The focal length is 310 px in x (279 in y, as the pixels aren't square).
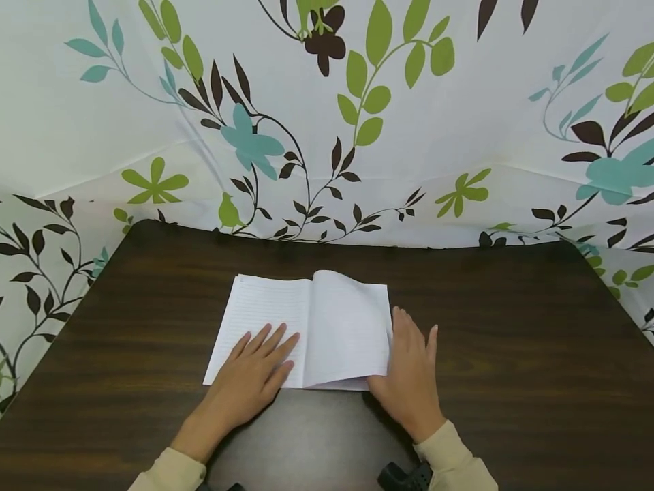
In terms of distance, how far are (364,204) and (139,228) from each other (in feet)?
1.614

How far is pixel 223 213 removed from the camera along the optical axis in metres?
0.636

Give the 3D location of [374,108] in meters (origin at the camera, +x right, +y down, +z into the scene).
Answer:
(0.056, -0.180, 0.369)

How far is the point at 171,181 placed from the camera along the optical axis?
1.727 feet

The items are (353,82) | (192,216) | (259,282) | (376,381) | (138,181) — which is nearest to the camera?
(353,82)

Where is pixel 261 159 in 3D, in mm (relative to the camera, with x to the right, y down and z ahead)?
(-98, -144, 473)

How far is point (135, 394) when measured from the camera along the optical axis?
43.1 cm

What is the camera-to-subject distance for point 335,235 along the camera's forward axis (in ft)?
1.995

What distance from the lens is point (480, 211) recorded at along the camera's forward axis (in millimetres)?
586

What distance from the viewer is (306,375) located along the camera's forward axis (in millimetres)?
460

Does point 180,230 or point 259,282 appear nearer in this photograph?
point 259,282

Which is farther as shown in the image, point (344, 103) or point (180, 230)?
point (180, 230)

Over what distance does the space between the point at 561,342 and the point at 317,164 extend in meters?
0.538

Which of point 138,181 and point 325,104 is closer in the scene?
point 325,104

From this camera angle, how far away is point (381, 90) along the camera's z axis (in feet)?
1.151

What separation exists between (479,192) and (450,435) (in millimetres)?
418

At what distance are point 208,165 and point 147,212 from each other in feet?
0.729

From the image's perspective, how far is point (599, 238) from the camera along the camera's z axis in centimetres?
58.9

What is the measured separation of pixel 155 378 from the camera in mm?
454

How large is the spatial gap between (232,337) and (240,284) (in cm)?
10.8

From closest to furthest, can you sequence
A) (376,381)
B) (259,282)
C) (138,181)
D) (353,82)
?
1. (353,82)
2. (376,381)
3. (138,181)
4. (259,282)

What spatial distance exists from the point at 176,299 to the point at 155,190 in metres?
0.211

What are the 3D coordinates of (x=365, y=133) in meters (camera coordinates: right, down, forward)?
(0.048, -0.157, 0.395)
